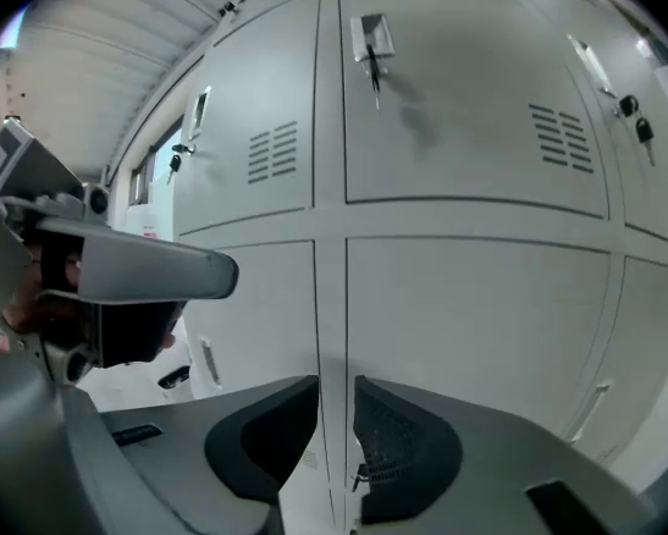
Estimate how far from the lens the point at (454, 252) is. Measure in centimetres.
~12.6 centimetres

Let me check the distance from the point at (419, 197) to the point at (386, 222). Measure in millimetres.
~33 millimetres

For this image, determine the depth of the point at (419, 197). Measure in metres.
~0.133 metres

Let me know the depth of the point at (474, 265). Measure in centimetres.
~12.1 centimetres

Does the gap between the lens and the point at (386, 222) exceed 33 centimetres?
No

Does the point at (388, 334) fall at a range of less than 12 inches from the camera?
Yes

